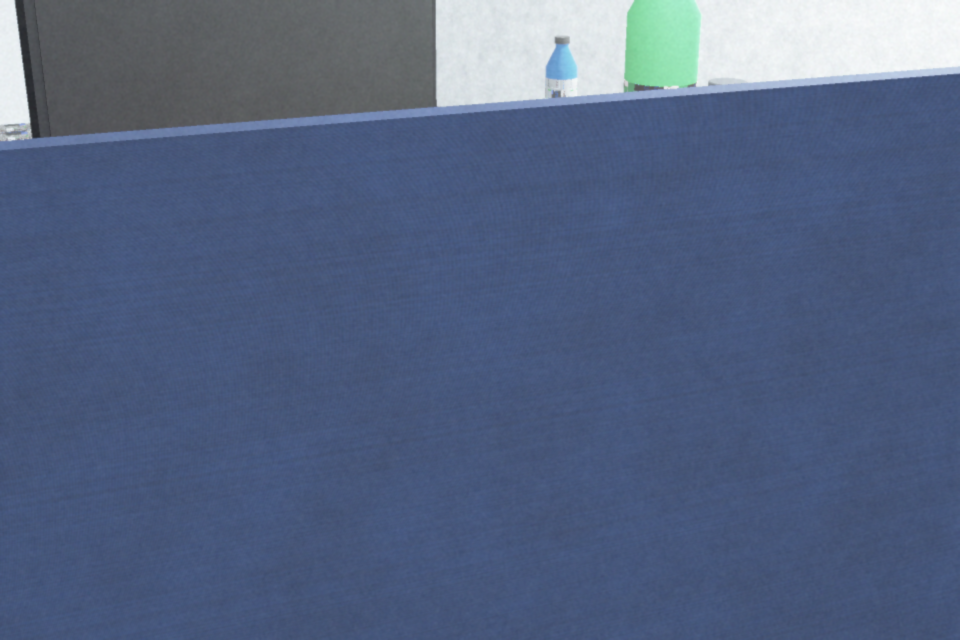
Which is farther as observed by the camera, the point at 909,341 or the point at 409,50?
the point at 409,50

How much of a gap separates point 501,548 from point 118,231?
320 mm

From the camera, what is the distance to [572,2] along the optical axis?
16.485ft

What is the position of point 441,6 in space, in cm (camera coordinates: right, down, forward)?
(-16.7, -135.9, 557.8)

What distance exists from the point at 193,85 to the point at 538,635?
491mm

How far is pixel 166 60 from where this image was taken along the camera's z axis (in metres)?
0.965

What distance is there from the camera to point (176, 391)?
0.708 meters

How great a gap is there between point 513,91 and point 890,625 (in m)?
4.567

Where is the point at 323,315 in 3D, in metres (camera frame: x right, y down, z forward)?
(-0.088, -0.003, 0.724)

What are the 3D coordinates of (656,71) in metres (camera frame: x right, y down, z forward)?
(0.207, -0.292, 1.509)

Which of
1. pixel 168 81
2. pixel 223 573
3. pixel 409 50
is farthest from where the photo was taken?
pixel 409 50

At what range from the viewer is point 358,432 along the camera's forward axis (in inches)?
29.84

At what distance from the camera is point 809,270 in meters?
0.836

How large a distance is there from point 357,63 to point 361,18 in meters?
0.041

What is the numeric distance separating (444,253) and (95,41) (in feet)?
1.090

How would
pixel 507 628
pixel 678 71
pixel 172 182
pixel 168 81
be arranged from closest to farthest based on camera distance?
pixel 172 182, pixel 507 628, pixel 168 81, pixel 678 71

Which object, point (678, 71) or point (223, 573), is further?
point (678, 71)

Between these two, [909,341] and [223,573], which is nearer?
[223,573]

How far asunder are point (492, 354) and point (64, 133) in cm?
34.7

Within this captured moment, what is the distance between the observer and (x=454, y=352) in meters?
0.762

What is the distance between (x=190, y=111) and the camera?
0.999 m

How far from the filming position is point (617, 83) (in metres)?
4.962

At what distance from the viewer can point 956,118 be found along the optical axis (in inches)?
32.90
